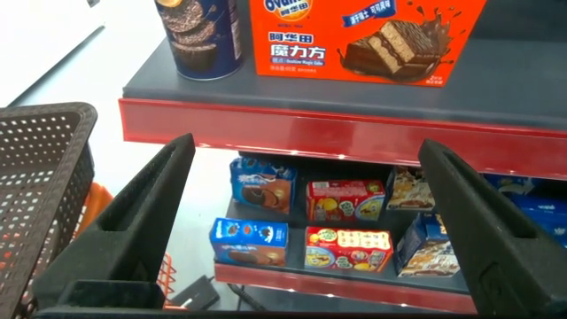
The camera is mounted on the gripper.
Looking at the spot at x=522, y=264 and the spot at x=110, y=44, the camera sits closer to the spot at x=522, y=264.
The distance between the lens and the spot at x=350, y=32 is 0.228 m.
The distance between the lens and the spot at x=442, y=73 is 0.246 m.
Between the spot at x=526, y=199 and the spot at x=416, y=21, the one closer to the camera is the spot at x=416, y=21.
The camera is separated from the spot at x=374, y=149 by 0.247 m.
